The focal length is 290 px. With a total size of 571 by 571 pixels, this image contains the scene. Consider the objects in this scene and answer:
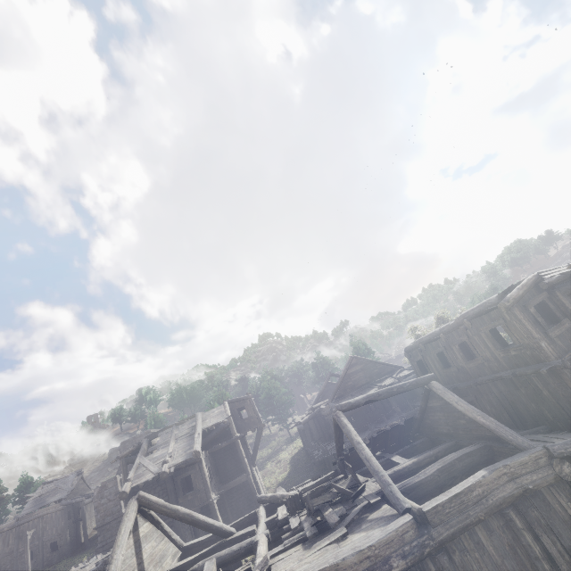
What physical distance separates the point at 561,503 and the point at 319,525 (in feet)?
23.5

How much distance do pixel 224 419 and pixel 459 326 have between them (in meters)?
18.4

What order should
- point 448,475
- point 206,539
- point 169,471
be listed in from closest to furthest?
point 448,475, point 206,539, point 169,471

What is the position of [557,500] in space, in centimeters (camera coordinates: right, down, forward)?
(775, 612, 815)

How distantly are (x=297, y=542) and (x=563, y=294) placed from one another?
45.0 feet

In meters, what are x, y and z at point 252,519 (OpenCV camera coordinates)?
(-1.74, 12.15, 14.81)

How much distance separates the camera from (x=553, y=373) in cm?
1056

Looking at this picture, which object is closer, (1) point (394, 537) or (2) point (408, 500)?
(1) point (394, 537)

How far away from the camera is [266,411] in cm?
4244

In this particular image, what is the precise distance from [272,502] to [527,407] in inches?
508

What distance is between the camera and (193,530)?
67.4 feet

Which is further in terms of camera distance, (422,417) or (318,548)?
(422,417)

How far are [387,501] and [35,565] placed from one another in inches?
1803

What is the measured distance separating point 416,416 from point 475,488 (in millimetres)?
7558

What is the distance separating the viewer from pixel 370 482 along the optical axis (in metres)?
11.6

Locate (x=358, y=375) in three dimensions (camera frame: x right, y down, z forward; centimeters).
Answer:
(709, 874, 2784)

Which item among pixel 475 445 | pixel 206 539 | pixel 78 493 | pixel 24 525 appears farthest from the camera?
pixel 78 493

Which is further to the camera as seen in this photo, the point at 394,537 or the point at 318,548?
the point at 318,548

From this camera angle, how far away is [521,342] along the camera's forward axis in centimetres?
1138

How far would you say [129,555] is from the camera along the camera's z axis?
10383mm

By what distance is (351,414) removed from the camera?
78.4ft

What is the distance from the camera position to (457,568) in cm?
745

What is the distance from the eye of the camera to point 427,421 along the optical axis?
48.5 feet
